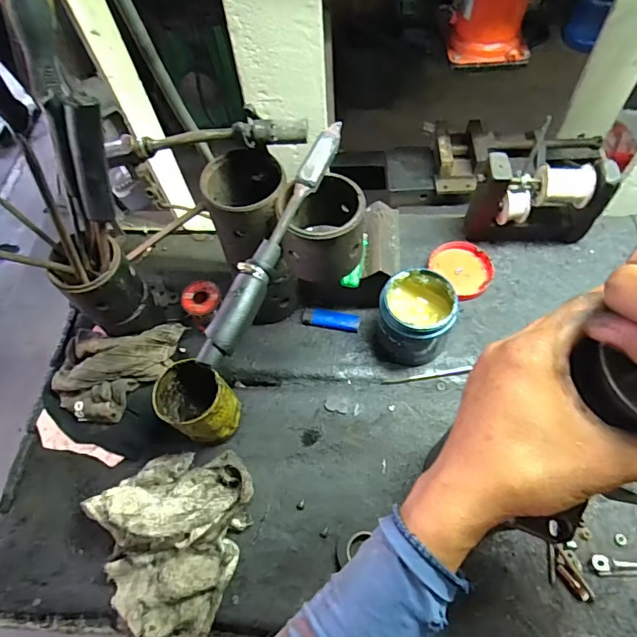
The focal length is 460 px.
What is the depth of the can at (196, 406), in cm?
54.4
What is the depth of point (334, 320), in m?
0.64
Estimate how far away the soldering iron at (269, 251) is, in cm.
42.8
